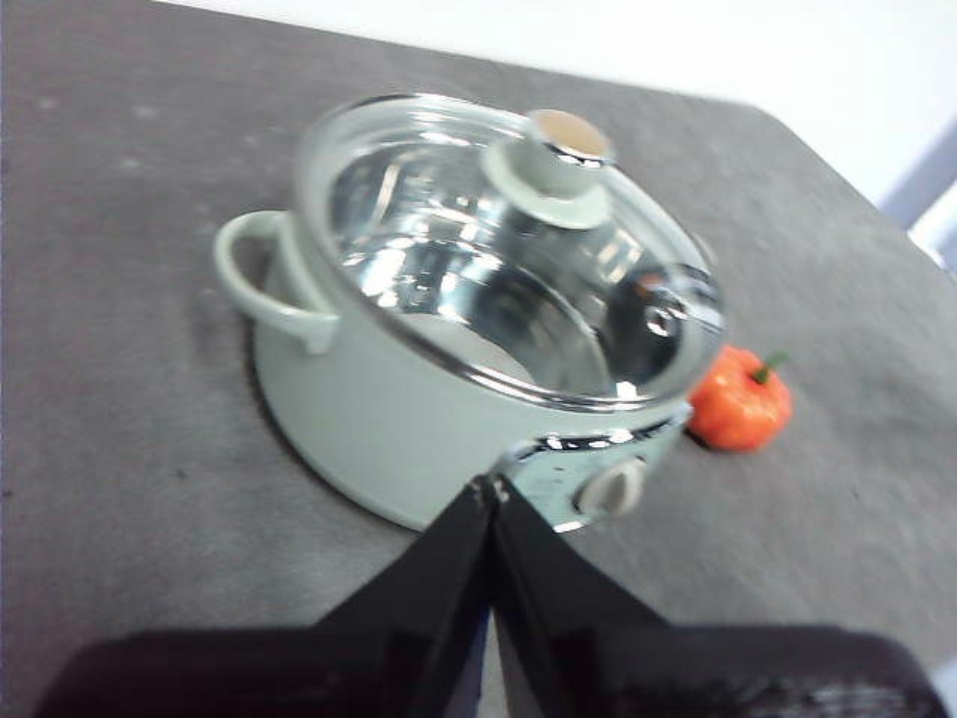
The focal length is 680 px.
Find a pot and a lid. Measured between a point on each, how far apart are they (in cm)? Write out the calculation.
Pot: pixel (476, 305), depth ~ 48.7 cm
Lid: pixel (464, 255), depth ~ 46.6 cm
Gap in the image plane ~ 3.4 cm
Depth gap = 48.7 - 46.6 = 2.1 cm
Total distance = sqrt(gap in the image plane**2 + depth gap**2) = sqrt(3.4**2 + 2.1**2) = 4.0 cm
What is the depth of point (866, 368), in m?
0.676
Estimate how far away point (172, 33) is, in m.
0.650
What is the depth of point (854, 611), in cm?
45.1
